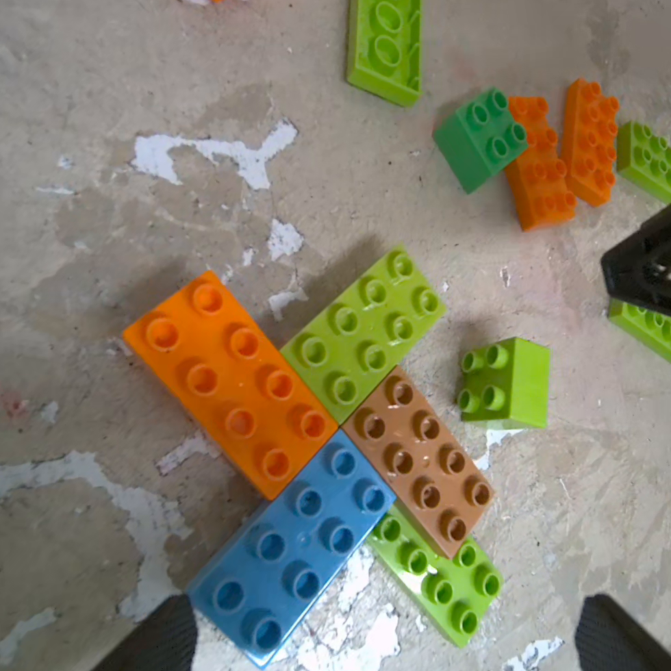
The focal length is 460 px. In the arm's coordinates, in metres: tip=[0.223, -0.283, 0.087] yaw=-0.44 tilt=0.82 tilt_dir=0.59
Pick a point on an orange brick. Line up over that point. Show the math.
Orange brick: at (200, 339)
Going straight down, the gripper lands at: (307, 571)
Gap right in the picture ≈ -0.035 m
Gap up in the picture ≈ 0.065 m
Picture right, in the arm's axes = (cos(yaw), sin(yaw)) = (cos(-0.44), sin(-0.44)) = (0.905, -0.426)
Picture up, in the arm's axes = (-sin(yaw), cos(yaw)) = (0.426, 0.905)
Move = gap right · picture right + gap up · picture up = -0.035 · (0.905, -0.426) + 0.065 · (0.426, 0.905) = (-0.004, 0.074) m
New position = tip + move = (0.223, -0.283) + (-0.004, 0.074) = (0.219, -0.209) m
Distance to move = √((-0.004)² + 0.074²) = 0.074 m
Lined up to begin with (within 0.02 m)? 0.074 ≥ 0.02, so no
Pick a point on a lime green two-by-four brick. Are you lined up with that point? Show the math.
Lime green two-by-four brick: at (455, 587)
Going straight down, the gripper lands at: (307, 571)
Gap right in the picture ≈ 0.065 m
Gap up in the picture ≈ -0.014 m
Picture right, in the arm's axes = (cos(yaw), sin(yaw)) = (cos(-0.44), sin(-0.44)) = (0.905, -0.426)
Picture up, in the arm's axes = (-sin(yaw), cos(yaw)) = (0.426, 0.905)
Move = gap right · picture right + gap up · picture up = 0.065 · (0.905, -0.426) + (-0.014) · (0.426, 0.905) = (0.053, -0.040) m
New position = tip + move = (0.223, -0.283) + (0.053, -0.040) = (0.276, -0.323) m
Distance to move = √(0.053² + (-0.040)²) = 0.066 m
Lined up (within 0.02 m)? 0.066 ≥ 0.02, so no
